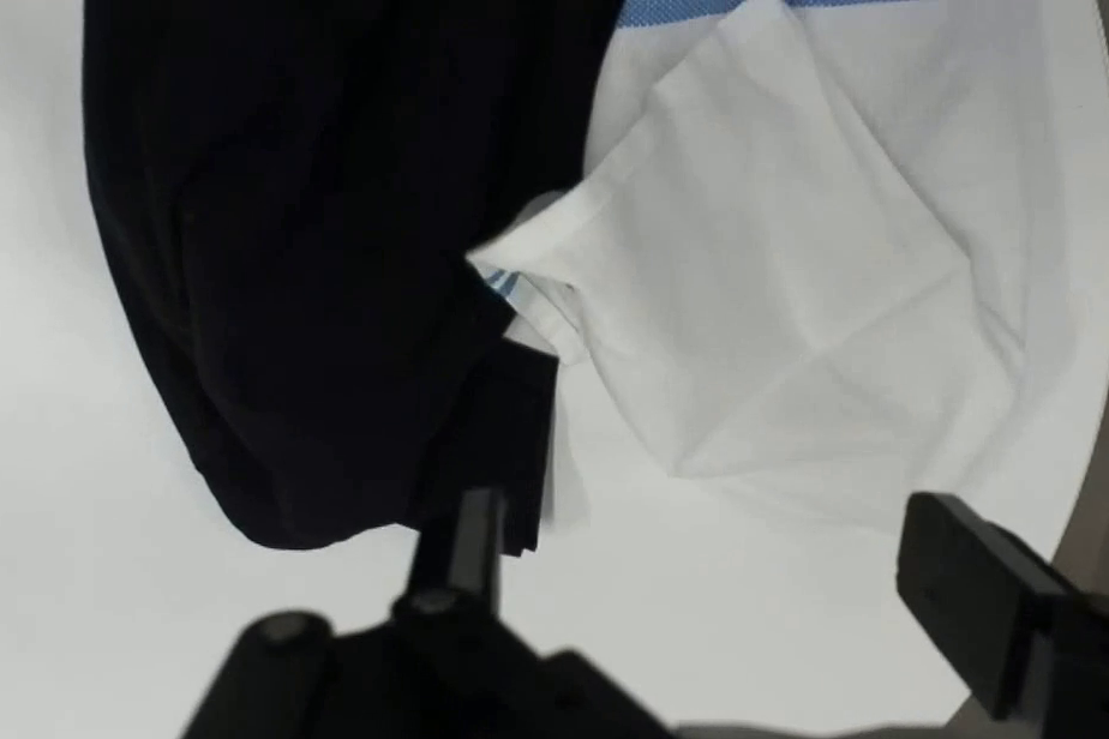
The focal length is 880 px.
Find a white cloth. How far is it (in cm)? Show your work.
Pixel: (745, 265)
Opposite edges: (623, 414), (891, 162)
Apparent size = √((891 − 623)² + (414 − 162)²) = 368 px
True size ≈ 16.8 cm
Depth = focal length × true size / apparent size = 880 × 16.8 / 368 = 40.2 cm
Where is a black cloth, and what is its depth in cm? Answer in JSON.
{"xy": [329, 136], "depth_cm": 32.5}
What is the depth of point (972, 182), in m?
0.389
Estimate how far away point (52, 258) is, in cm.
41.8
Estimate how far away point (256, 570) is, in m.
0.501
